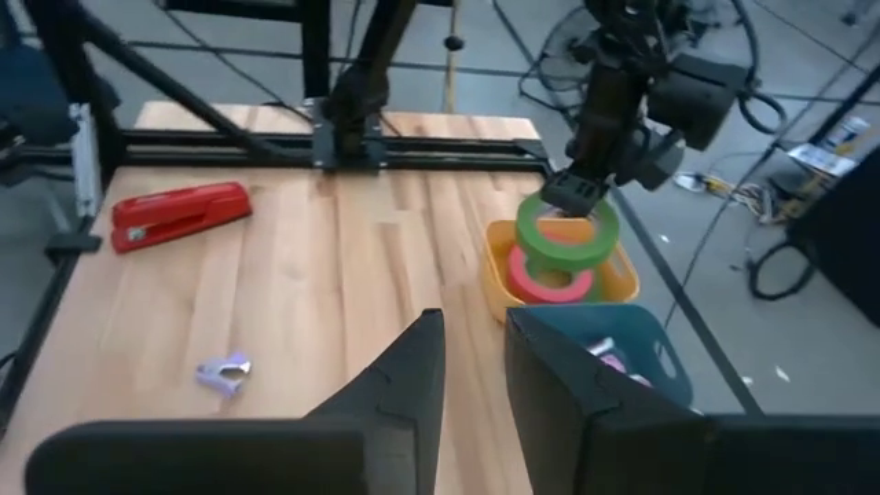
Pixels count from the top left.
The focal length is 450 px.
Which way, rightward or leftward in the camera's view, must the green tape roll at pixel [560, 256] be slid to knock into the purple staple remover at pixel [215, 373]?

leftward

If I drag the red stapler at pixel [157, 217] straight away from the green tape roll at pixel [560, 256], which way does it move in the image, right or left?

left

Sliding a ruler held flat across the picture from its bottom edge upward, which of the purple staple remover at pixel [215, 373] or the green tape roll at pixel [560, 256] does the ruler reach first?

the purple staple remover

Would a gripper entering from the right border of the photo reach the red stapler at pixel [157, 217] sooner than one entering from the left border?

no

